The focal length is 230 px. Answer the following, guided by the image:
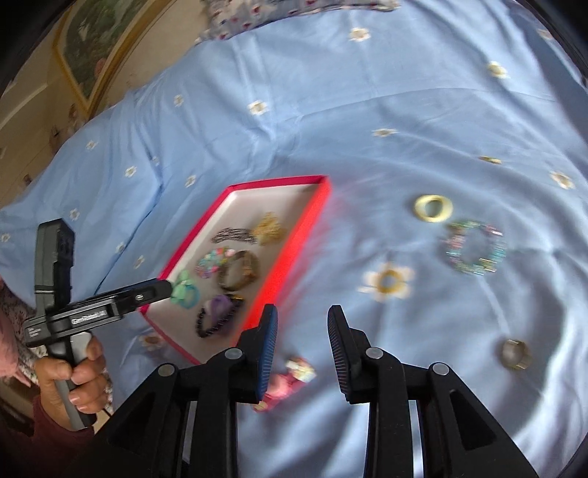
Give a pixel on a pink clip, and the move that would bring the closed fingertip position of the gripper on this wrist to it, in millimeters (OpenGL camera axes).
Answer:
[290, 379], offset (-8, -62, -27)

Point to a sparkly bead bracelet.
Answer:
(473, 252)

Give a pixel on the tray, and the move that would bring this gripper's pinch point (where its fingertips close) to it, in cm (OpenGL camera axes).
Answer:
(294,239), offset (-0.6, 5.0, -12.0)

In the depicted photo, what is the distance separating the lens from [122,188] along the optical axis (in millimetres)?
659

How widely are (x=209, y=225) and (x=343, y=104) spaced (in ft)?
1.268

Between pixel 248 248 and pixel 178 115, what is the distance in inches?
24.62

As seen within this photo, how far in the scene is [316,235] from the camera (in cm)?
27.2

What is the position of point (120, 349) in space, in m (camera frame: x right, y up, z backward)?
(-0.295, -0.161, -0.260)

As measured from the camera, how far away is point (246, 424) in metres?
0.140

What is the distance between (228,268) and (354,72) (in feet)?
1.604

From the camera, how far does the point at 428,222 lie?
209 mm

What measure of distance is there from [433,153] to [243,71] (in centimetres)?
51.5

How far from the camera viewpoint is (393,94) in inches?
14.11

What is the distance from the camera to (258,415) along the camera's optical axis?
144 millimetres

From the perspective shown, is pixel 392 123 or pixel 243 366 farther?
pixel 392 123

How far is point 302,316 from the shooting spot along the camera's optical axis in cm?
20.1

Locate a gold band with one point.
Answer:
[516,353]

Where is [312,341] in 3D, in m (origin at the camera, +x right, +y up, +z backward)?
(0.011, -0.074, -0.177)

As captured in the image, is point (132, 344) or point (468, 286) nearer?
point (468, 286)

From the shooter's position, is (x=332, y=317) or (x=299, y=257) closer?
(x=332, y=317)

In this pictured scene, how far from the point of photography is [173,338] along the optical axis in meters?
0.249

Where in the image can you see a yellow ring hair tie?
(433,208)
